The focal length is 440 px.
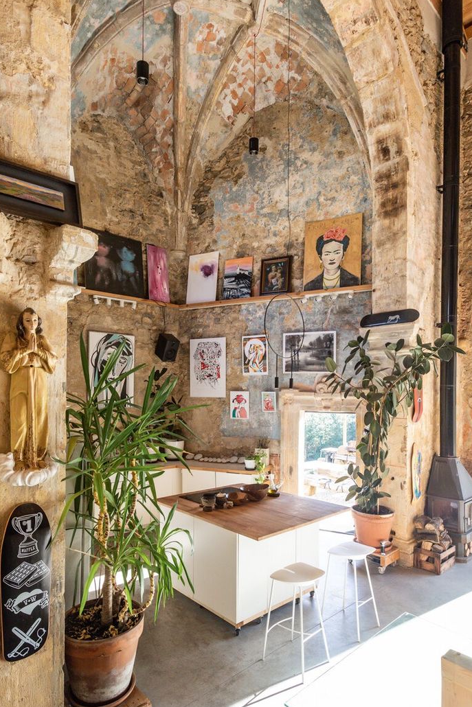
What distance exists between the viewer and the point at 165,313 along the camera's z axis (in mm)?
7158

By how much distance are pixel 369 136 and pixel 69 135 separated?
12.7 ft

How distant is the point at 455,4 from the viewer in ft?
17.3

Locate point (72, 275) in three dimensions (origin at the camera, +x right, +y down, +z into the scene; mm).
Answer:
(-796, -380, 2154)

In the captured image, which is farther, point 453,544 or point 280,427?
point 280,427

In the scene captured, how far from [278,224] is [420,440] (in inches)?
138

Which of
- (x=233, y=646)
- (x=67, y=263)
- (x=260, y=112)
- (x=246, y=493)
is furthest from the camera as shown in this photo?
(x=260, y=112)

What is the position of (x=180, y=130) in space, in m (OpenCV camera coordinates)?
(-0.84, -3.39, 6.70)

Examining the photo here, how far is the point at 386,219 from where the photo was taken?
4884mm

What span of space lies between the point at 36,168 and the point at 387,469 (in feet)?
14.4

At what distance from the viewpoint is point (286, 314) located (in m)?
6.22

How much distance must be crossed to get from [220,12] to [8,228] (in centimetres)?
509

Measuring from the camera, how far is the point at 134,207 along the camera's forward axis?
22.4ft

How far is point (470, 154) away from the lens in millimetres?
5786

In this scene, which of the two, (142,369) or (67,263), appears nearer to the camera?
(67,263)

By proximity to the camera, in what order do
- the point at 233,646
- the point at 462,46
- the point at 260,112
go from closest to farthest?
the point at 233,646 < the point at 462,46 < the point at 260,112

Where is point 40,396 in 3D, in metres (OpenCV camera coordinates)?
(-0.88, 0.19, 2.00)

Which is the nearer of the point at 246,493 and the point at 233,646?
the point at 233,646

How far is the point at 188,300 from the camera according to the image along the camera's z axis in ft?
23.6

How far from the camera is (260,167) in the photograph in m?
6.64

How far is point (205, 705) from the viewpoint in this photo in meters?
2.62

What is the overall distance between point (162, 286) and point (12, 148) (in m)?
5.01

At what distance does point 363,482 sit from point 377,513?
345 millimetres
